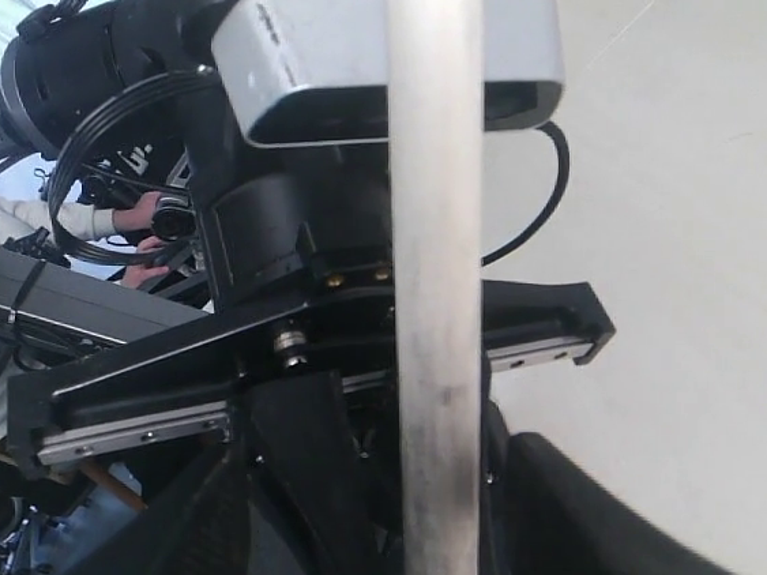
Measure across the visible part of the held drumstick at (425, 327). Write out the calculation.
Physical size: about 1.3 cm
Endpoints: (395, 327), (481, 327)
Size in pixels = 481 - 395 = 86 px
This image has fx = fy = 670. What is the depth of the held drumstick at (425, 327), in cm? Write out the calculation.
Depth = focal length * physical size / size in pixels = 670 * 1.3 / 86 = 10.1 cm
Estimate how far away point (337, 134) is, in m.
0.135
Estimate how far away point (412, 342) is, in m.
0.104
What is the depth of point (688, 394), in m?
0.418
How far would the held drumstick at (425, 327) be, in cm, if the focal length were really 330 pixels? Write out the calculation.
Depth = focal length * physical size / size in pixels = 330 * 1.3 / 86 = 5.0 cm
